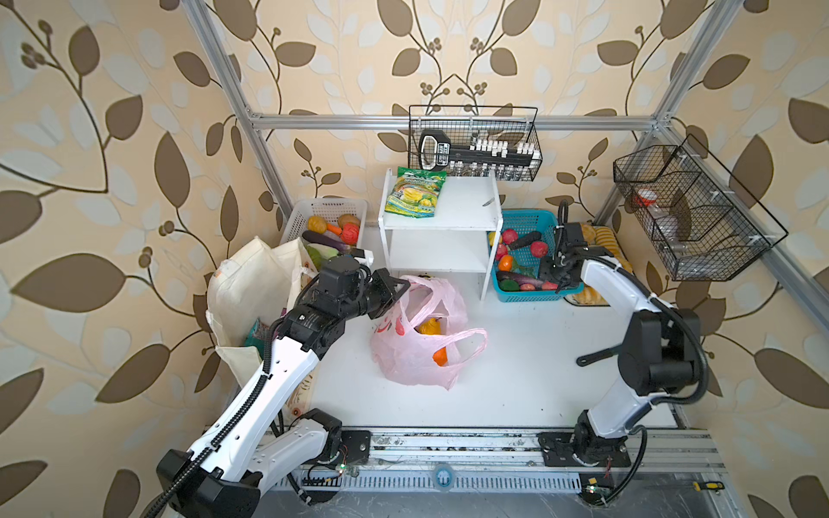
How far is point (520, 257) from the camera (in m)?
1.127
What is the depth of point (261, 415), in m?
0.421
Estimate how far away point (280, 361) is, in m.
0.463
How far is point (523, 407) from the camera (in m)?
0.818
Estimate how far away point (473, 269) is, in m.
0.895
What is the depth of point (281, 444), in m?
0.550
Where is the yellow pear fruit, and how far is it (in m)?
(432, 326), 0.880 m
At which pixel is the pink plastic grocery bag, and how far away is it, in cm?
(424, 338), 65.7 cm
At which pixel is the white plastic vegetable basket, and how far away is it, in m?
(295, 226), 1.115 m
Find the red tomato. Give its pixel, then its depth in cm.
(350, 232), 109.1 cm
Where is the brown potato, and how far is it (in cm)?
(319, 225), 114.0 cm
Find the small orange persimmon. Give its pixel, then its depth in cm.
(505, 263), 104.5 cm
